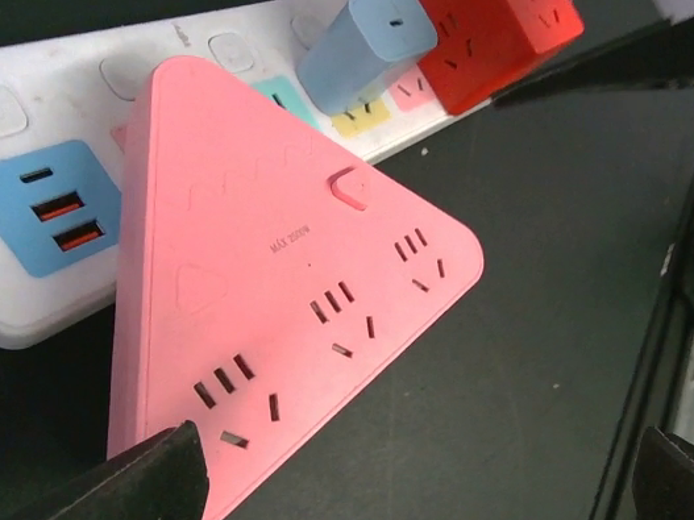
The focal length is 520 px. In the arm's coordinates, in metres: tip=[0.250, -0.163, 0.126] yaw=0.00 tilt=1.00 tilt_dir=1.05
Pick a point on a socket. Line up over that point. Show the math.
Socket: pixel (57, 199)
Where the gripper would land: (282, 467)
Error right in the picture ≈ -0.067 m
Error up in the picture ≈ 0.073 m
Picture right, in the arm's axes = (cos(yaw), sin(yaw)) = (cos(0.00), sin(0.00)) = (1.000, 0.000)
Picture up, in the arm's axes = (-sin(yaw), cos(yaw)) = (0.000, 1.000)
Move = error right × picture right + error up × picture up = -0.067 × (1.000, 0.000) + 0.073 × (0.000, 1.000) = (-0.067, 0.073) m
Target = tip + move = (0.250, -0.163) + (-0.067, 0.073) = (0.183, -0.090) m
Distance to move = √((-0.067)² + 0.073²) = 0.099 m
Already lined up (within 0.02 m)? 0.099 ≥ 0.02, so no
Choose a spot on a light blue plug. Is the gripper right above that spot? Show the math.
Light blue plug: pixel (382, 32)
Where the gripper would land: (282, 467)
Error right in the picture ≈ 0.015 m
Error up in the picture ≈ 0.154 m
Picture right, in the arm's axes = (cos(yaw), sin(yaw)) = (cos(0.00), sin(0.00)) = (1.000, 0.000)
Picture up, in the arm's axes = (-sin(yaw), cos(yaw)) = (0.000, 1.000)
Move = error right × picture right + error up × picture up = 0.015 × (1.000, 0.000) + 0.154 × (0.000, 1.000) = (0.015, 0.154) m
Target = tip + move = (0.250, -0.163) + (0.015, 0.154) = (0.265, -0.009) m
Distance to move = √(0.015² + 0.154²) = 0.155 m
Lined up (within 0.02 m)? 0.155 ≥ 0.02, so no
